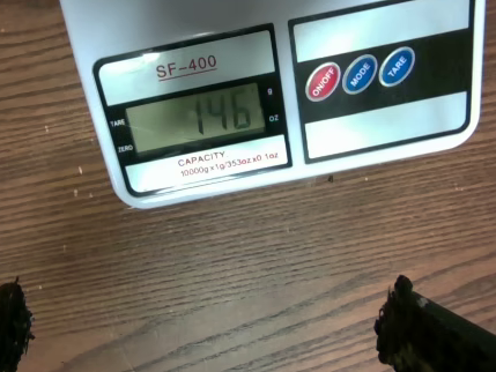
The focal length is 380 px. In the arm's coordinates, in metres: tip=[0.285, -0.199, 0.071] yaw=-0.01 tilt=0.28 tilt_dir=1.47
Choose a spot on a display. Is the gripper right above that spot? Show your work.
Display: at (215, 114)
Where the gripper would land: (206, 216)
Offset right in the image ≈ 0.003 m
Offset up in the image ≈ 0.046 m
Image right, in the arm's axes = (cos(yaw), sin(yaw)) = (cos(-0.01), sin(-0.01)) = (1.000, -0.010)
Image up, in the arm's axes = (-sin(yaw), cos(yaw)) = (0.010, 1.000)
Move = offset right * image right + offset up * image up = 0.003 * (1.000, -0.010) + 0.046 * (0.010, 1.000) = (0.003, 0.046) m
Target = tip + move = (0.285, -0.199) + (0.003, 0.046) = (0.288, -0.153) m
Length of the move = sqrt(0.003^2 + 0.046^2) = 0.046 m
Lined up (within 0.02 m)? 0.046 >= 0.02, so no
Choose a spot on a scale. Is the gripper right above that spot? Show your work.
Scale: at (274, 74)
Where the gripper would land: (206, 216)
Offset right in the image ≈ 0.025 m
Offset up in the image ≈ 0.062 m
Image right, in the arm's axes = (cos(yaw), sin(yaw)) = (cos(-0.01), sin(-0.01)) = (1.000, -0.010)
Image up, in the arm's axes = (-sin(yaw), cos(yaw)) = (0.010, 1.000)
Move = offset right * image right + offset up * image up = 0.025 * (1.000, -0.010) + 0.062 * (0.010, 1.000) = (0.026, 0.062) m
Target = tip + move = (0.285, -0.199) + (0.026, 0.062) = (0.311, -0.137) m
Length of the move = sqrt(0.026^2 + 0.062^2) = 0.067 m
Lined up (within 0.02 m)? 0.067 >= 0.02, so no
